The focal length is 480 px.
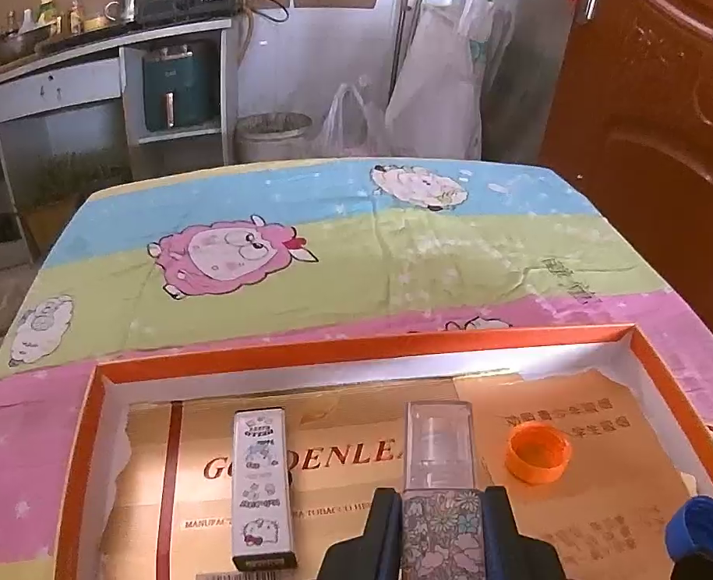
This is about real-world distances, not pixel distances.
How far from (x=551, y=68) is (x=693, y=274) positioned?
984mm

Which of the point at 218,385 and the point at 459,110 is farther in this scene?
the point at 459,110

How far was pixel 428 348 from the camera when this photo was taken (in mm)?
239

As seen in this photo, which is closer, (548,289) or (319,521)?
(319,521)

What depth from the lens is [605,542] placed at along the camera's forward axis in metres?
0.168

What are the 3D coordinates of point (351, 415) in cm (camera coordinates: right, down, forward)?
(-0.3, 6.1, 23.2)

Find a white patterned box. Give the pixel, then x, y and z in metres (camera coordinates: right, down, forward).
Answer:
(266, 486), at (-0.039, 0.079, 0.183)

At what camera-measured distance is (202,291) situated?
32.0 cm

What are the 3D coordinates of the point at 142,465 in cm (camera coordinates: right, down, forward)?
(-10.7, 7.9, 20.6)

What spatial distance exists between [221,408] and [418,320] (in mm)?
132

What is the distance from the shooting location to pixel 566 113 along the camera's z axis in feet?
2.832

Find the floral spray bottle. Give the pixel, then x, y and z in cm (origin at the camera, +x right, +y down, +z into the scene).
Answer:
(446, 563), at (1.9, 6.3, 9.7)

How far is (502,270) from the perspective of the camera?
34.8 cm

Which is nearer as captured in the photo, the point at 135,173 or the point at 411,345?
the point at 411,345

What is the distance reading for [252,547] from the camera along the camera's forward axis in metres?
0.160

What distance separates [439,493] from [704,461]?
0.172 metres

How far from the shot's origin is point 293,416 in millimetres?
231

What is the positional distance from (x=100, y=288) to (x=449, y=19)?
1.282m

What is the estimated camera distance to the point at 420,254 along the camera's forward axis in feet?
1.169
